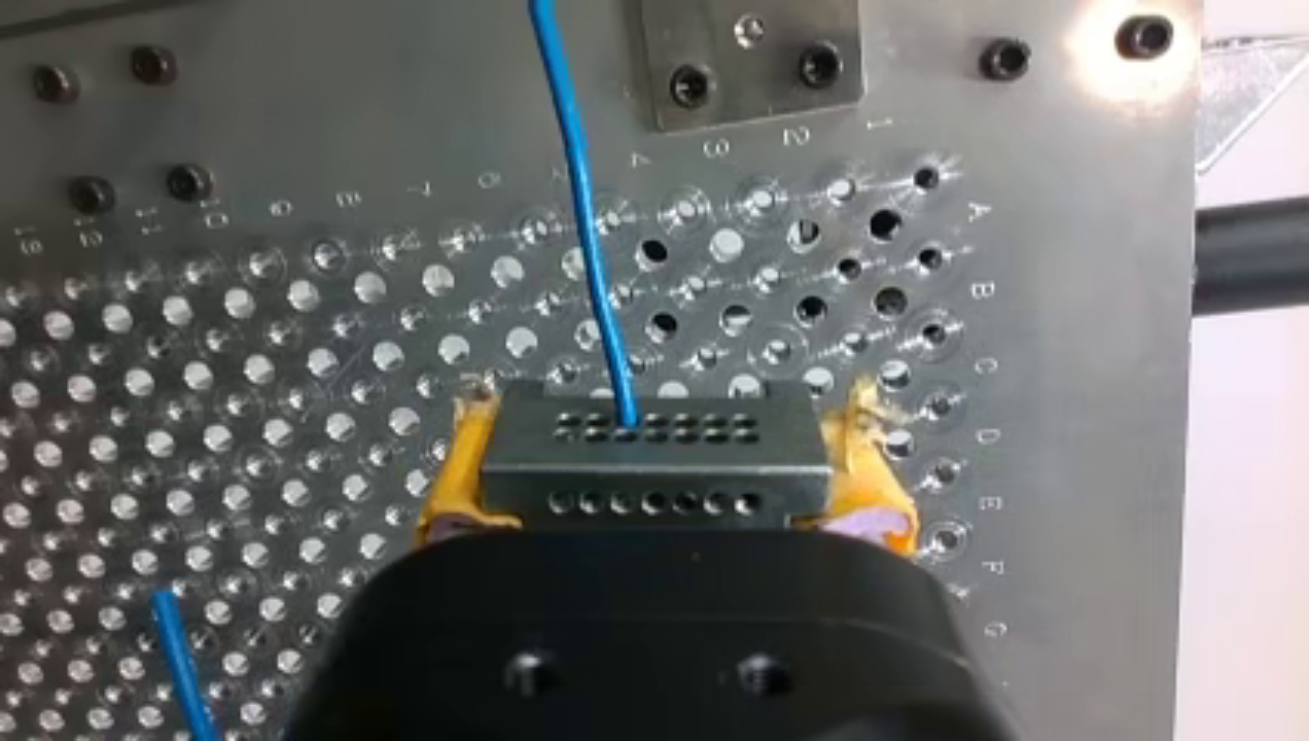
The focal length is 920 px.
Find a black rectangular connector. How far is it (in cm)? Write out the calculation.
Pixel: (649, 483)
Endpoints: (486, 453), (825, 453)
Apparent size = 825 - 486 = 339 px
Actual size ≈ 4.2 cm
Distance from the camera = focal length * actual size / apparent size = 920 * 4.2 / 339 = 11.4 cm
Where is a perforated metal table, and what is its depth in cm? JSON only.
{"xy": [233, 384], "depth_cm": 27.7}
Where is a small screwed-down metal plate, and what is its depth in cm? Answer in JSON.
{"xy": [748, 63], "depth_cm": 22.2}
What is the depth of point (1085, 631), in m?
0.268
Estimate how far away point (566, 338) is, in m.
0.258
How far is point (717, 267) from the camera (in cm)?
24.5
